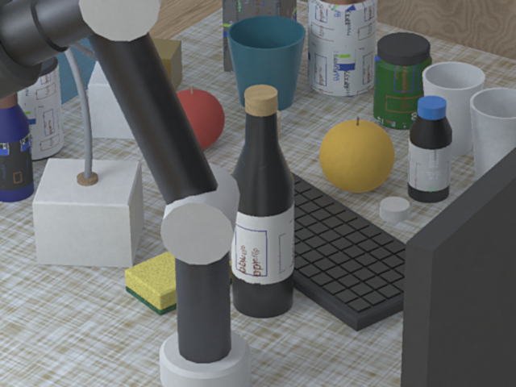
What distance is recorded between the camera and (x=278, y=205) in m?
1.702

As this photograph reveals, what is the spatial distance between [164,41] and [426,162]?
0.411m

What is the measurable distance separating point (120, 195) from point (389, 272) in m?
0.279

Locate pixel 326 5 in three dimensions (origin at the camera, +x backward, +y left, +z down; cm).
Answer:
(-209.7, -7.9, -21.7)

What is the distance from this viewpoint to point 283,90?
2.112m

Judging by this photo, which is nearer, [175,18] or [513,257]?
[513,257]

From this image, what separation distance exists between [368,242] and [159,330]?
9.65 inches

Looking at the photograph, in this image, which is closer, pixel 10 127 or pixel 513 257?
pixel 513 257

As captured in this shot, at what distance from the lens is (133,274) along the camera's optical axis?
5.855 ft

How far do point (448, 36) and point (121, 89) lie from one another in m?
0.973

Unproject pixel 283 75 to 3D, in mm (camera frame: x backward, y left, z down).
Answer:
(-2097, -29, -136)

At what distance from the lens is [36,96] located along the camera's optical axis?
1.987 m

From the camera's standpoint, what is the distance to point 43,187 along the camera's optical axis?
1833 millimetres

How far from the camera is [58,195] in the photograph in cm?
181.9

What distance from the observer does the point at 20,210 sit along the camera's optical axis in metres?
1.940

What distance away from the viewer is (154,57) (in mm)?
1504

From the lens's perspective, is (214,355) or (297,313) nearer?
(214,355)
